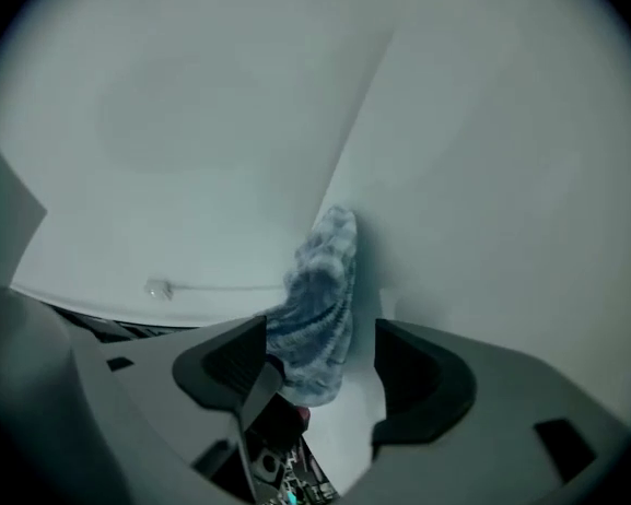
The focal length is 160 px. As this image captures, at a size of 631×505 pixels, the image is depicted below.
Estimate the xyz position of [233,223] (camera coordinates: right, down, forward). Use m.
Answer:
(-0.197, -0.068, 0.370)

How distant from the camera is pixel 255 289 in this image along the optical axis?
612 millimetres

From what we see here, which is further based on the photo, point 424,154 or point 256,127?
point 256,127

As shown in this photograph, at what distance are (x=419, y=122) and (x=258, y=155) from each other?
0.28 m

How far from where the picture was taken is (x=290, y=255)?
0.50 metres

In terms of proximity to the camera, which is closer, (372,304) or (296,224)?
(372,304)

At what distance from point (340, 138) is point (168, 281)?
0.69 metres

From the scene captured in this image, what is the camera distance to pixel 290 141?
26.0 cm

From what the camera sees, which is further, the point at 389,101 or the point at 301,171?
the point at 301,171

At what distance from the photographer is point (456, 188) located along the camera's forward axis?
62 millimetres

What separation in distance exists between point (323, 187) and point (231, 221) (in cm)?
22.9

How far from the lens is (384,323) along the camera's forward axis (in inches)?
3.43

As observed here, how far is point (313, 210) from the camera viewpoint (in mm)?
389

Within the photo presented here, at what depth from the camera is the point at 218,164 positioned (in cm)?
26.1

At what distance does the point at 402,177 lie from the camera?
0.10 m

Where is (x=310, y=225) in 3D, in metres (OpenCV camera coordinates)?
(-0.014, -0.069, 0.423)
